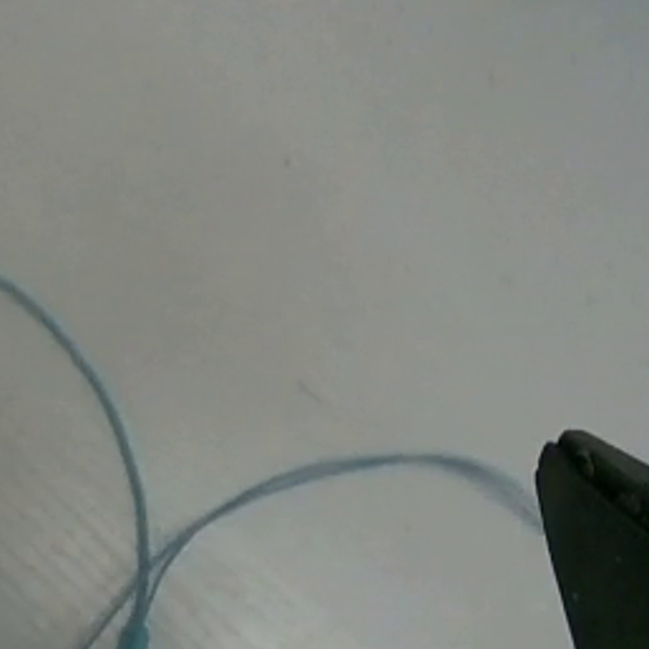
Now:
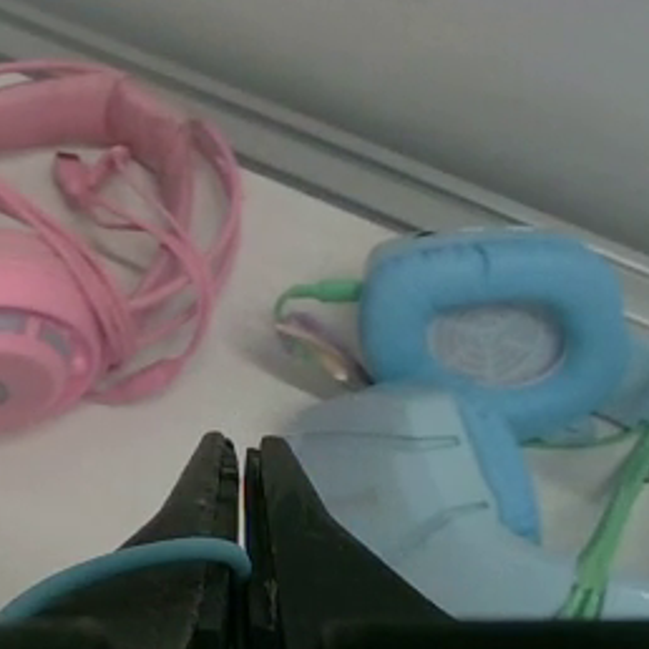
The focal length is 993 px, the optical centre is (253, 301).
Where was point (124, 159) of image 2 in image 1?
out of view
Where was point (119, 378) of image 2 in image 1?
out of view
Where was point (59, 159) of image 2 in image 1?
out of view
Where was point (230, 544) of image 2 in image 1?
on the gripper
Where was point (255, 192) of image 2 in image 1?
out of view
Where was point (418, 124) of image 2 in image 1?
out of view
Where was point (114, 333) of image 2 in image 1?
out of view
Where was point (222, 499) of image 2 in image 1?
on the gripper
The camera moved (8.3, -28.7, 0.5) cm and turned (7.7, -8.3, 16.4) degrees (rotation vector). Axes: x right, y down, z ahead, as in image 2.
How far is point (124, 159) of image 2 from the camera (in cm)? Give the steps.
Match in image 1: out of view, so can't triangulate
Depth by eye ≈ 49.1 cm
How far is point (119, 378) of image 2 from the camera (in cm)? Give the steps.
Match in image 1: out of view, so can't triangulate
Depth by eye ≈ 44.6 cm
